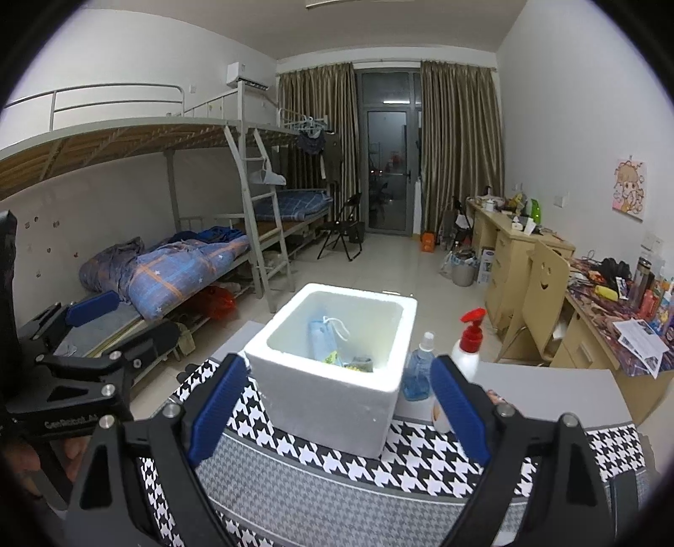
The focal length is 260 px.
Q1. Going by depth from the camera, is the spot at [221, 88] the nearer one relative to the spot at [507, 415]? Yes or no?
A1. No.

Q2. At what distance from the camera does the spot at [546, 282] appear?
A2. The distance from the camera to the spot at [546, 282] is 0.85 metres.

Q3. Is it the spot at [512, 171] or the spot at [188, 130] that's farther from the camera?
A3. Of the spot at [512, 171] and the spot at [188, 130], the camera is farther from the spot at [512, 171].

